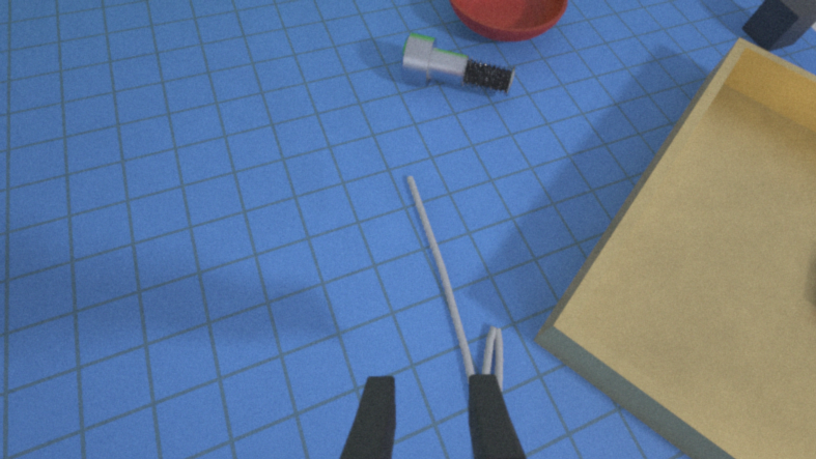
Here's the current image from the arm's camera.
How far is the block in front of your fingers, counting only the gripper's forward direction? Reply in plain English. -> 201 millimeters from the fingertips.
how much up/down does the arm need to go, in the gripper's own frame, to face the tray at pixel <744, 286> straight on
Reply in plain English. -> Go 15 millimeters up.
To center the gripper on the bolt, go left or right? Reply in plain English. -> The answer is right.
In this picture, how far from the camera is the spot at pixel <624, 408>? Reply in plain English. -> The depth is 197 millimeters.
